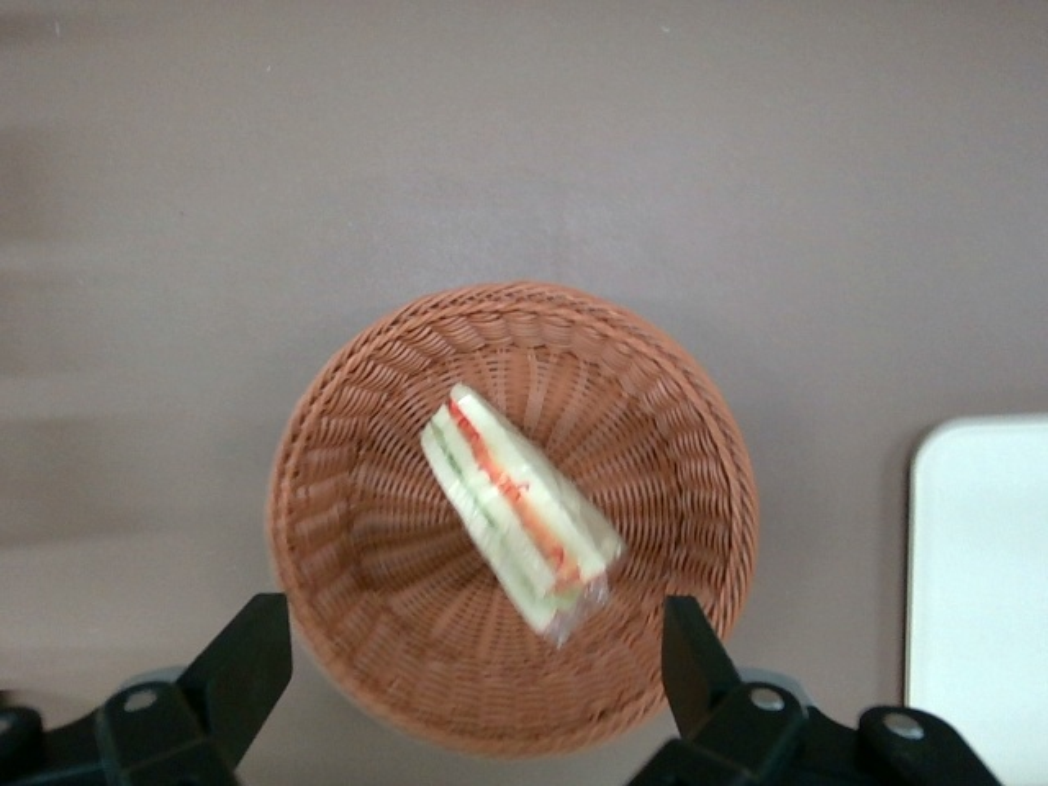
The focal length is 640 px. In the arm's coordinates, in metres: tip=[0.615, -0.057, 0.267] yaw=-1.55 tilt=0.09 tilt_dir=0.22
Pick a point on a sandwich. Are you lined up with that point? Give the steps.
Sandwich: at (516, 528)
Going straight down, the gripper lands at: (510, 472)
Error right in the image ≈ 0.003 m
Error up in the image ≈ -0.025 m
Image right, in the arm's axes = (cos(yaw), sin(yaw)) = (cos(-1.55), sin(-1.55)) = (0.021, -1.000)
Image up, in the arm's axes = (-sin(yaw), cos(yaw)) = (1.000, 0.021)
Move = error right · image right + error up · image up = 0.003 · (0.021, -1.000) + (-0.025) · (1.000, 0.021) = (-0.025, -0.004) m
New position = tip + move = (0.615, -0.057) + (-0.025, -0.004) = (0.590, -0.061) m
Length of the move = √((-0.025)² + (-0.004)²) = 0.025 m
Lined up (within 0.02 m)? 0.025 ≥ 0.02, so no
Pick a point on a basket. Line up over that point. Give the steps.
Basket: at (361, 492)
Going straight down, the gripper lands at: (510, 472)
Error right in the image ≈ -0.103 m
Error up in the image ≈ -0.026 m
Image right, in the arm's axes = (cos(yaw), sin(yaw)) = (cos(-1.55), sin(-1.55)) = (0.021, -1.000)
Image up, in the arm's axes = (-sin(yaw), cos(yaw)) = (1.000, 0.021)
Move = error right · image right + error up · image up = -0.103 · (0.021, -1.000) + (-0.026) · (1.000, 0.021) = (-0.028, 0.102) m
New position = tip + move = (0.615, -0.057) + (-0.028, 0.102) = (0.587, 0.045) m
Length of the move = √((-0.028)² + 0.102²) = 0.106 m
Already lined up (within 0.02 m)? 0.106 ≥ 0.02, so no
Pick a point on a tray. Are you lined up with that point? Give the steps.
Tray: at (984, 590)
Going straight down, the gripper lands at: (510, 472)
Error right in the image ≈ 0.321 m
Error up in the image ≈ -0.104 m
Image right, in the arm's axes = (cos(yaw), sin(yaw)) = (cos(-1.55), sin(-1.55)) = (0.021, -1.000)
Image up, in the arm's axes = (-sin(yaw), cos(yaw)) = (1.000, 0.021)
Move = error right · image right + error up · image up = 0.321 · (0.021, -1.000) + (-0.104) · (1.000, 0.021) = (-0.097, -0.323) m
New position = tip + move = (0.615, -0.057) + (-0.097, -0.323) = (0.518, -0.380) m
Length of the move = √((-0.097)² + (-0.323)²) = 0.337 m
Lined up (within 0.02 m)? 0.337 ≥ 0.02, so no
